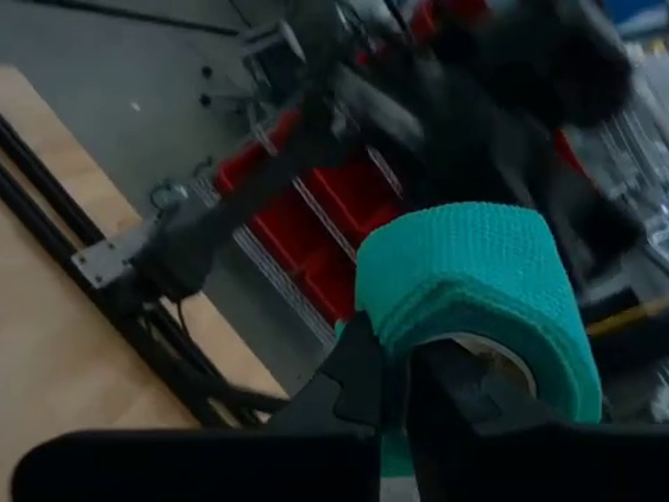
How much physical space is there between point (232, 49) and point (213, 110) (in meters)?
1.071

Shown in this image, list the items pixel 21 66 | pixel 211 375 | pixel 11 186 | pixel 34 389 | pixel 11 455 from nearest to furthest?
pixel 11 455 → pixel 34 389 → pixel 11 186 → pixel 211 375 → pixel 21 66

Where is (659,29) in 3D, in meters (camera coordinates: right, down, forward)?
(1.677, -1.138, 2.257)

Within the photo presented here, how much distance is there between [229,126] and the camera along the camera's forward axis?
299.0cm

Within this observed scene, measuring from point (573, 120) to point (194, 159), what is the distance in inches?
95.66

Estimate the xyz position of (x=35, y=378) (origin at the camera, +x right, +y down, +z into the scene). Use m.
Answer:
(-0.325, 0.139, 0.496)

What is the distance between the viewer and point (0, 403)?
45.8cm

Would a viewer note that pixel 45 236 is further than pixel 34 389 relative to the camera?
Yes

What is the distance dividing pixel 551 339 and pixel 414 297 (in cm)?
2.7

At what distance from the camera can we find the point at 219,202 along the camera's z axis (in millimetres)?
558

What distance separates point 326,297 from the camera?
205.0 cm

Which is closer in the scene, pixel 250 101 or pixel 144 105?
pixel 144 105

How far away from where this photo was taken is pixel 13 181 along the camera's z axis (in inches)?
22.95

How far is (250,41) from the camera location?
2.878m

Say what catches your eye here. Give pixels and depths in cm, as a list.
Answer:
- roll (471,279): 8.5 cm

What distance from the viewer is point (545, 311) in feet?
0.280

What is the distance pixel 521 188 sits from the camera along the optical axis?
0.181m

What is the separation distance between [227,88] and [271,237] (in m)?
1.681
